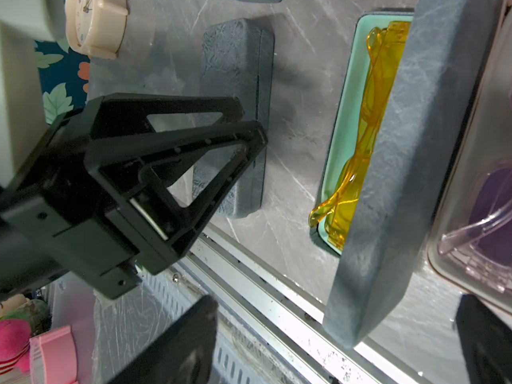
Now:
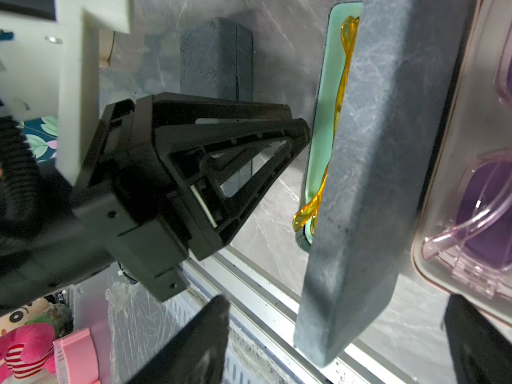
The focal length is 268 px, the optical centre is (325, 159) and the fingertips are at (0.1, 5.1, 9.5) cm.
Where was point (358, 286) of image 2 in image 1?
[387, 272]
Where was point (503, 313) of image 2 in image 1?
[511, 306]
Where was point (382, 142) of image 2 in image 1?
[423, 138]
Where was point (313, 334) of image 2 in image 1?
[345, 314]
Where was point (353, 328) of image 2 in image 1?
[378, 313]
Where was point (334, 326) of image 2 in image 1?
[365, 308]
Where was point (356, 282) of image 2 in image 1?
[386, 268]
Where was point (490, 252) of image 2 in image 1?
[502, 251]
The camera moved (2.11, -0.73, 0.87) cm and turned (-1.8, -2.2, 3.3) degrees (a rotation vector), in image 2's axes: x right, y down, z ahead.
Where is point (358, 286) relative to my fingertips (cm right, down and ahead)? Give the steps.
Match in image 1: (387, 272)
Lens distortion: small
With the camera's turn undone = (387, 272) rotated by (1.8, 2.2, -3.3) degrees = (403, 259)
Shift in x = 403 - 358 = 45 px
Pixels from centre = 403 - 325 = 78 px
Depth = (focal length · move right - pixels from centre · move ahead) / shift = (268 · 2.11 - 78 · 0.87) / 45 = (565.48 - 67.86) / 45 = 497.62 / 45 = 11.1 cm
Right of the camera ≈ 1.4 cm
Down from the camera ≈ 4.9 cm
From the fingertips = (right, down, depth) - fingertips = (1.4, 4.9, 11.1) - (0.1, 5.1, 9.5) = (1.3, -0.2, 1.6) cm
Between the fingers? maybe
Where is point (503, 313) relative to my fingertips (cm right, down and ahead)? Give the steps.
Match in image 1: (511, 306)
Lens distortion: small
With the camera's turn undone = (511, 306) rotated by (1.8, 2.2, -3.3) degrees = (532, 288)
Shift in x = 532 - 503 = 29 px
Pixels from centre = 532 - 325 = 207 px
Depth = (focal length · move right - pixels from centre · move ahead) / shift = (268 · 2.11 - 207 · 0.87) / 29 = (565.48 - 180.09) / 29 = 385.39 / 29 = 13.3 cm
Right of the camera ≈ 8.8 cm
Down from the camera ≈ 7.2 cm
From the fingertips = (right, down, depth) - fingertips = (8.8, 7.2, 13.3) - (0.1, 5.1, 9.5) = (8.7, 2.1, 3.8) cm
Between the fingers? no
